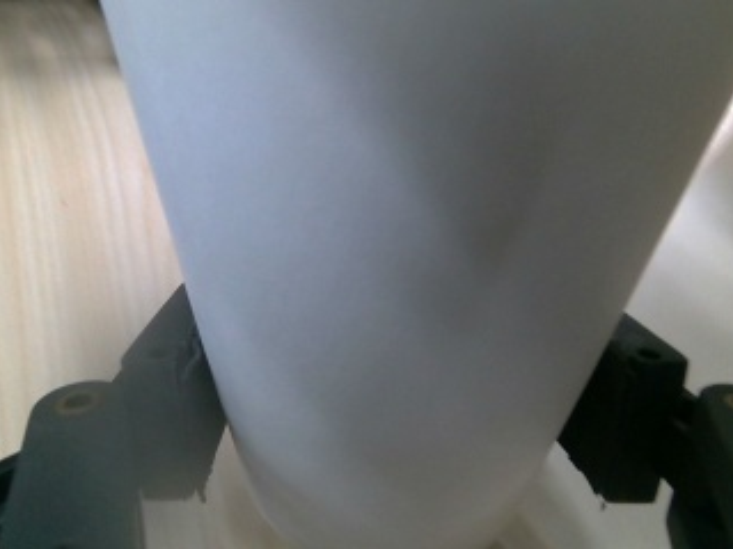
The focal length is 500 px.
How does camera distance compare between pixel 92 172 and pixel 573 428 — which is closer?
pixel 573 428

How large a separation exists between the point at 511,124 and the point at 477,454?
4.7 cm

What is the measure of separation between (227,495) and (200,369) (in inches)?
1.31

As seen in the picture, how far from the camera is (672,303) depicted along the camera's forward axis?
0.144 m

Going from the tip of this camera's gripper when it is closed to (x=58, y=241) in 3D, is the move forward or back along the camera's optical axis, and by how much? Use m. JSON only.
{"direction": "forward", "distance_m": 0.043}

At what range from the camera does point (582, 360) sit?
0.065 metres

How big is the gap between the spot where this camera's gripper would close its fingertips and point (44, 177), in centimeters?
14.0

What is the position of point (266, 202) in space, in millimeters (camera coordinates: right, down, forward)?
(-9, -7, 46)

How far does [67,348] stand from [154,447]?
81 millimetres

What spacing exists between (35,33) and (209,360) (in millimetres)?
250

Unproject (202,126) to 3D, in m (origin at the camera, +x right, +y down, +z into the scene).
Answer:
(-0.015, -0.013, 0.044)

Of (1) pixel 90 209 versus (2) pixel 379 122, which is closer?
(2) pixel 379 122

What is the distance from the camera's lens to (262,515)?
0.093 metres

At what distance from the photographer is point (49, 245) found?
0.155 meters

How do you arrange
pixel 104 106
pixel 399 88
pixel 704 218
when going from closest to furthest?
1. pixel 399 88
2. pixel 704 218
3. pixel 104 106

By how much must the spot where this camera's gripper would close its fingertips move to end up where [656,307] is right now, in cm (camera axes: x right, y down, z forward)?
(7.9, 0.3, 3.0)

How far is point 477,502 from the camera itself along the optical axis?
0.079 metres

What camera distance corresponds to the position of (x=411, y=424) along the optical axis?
63 mm

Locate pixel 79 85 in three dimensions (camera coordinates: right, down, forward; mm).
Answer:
(-126, -83, 209)

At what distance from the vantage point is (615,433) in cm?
7.6

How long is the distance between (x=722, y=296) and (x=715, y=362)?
2.3 cm

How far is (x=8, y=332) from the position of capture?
0.134 metres

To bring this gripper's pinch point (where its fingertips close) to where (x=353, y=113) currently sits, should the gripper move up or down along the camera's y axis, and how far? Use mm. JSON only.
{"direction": "up", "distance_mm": 19}

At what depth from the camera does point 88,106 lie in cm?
20.1

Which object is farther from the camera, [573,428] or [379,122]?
[573,428]

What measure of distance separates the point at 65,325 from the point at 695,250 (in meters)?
0.187

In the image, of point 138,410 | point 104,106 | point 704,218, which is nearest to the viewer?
point 138,410
